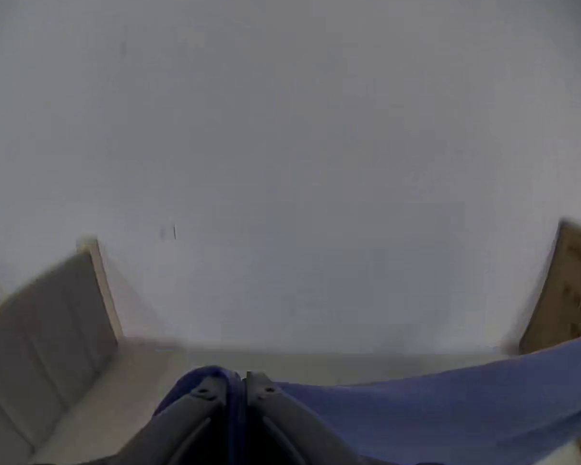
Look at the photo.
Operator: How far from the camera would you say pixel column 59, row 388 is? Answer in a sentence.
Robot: From where the picture was taken, pixel column 59, row 388 is about 44.1 cm away.
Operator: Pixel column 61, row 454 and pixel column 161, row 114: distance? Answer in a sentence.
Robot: The direct distance between pixel column 61, row 454 and pixel column 161, row 114 works out to 86.5 cm.
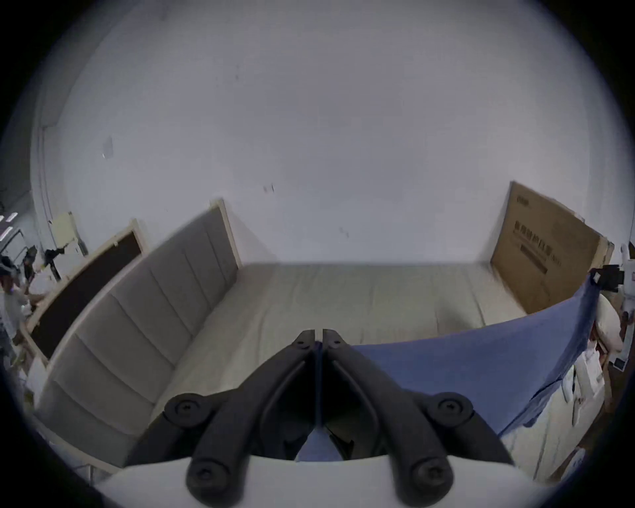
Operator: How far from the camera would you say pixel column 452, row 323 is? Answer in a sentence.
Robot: From where the picture was taken, pixel column 452, row 323 is about 55.2 cm away.
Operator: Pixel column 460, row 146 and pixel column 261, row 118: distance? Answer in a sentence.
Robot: The direct distance between pixel column 460, row 146 and pixel column 261, row 118 works out to 86.9 cm.
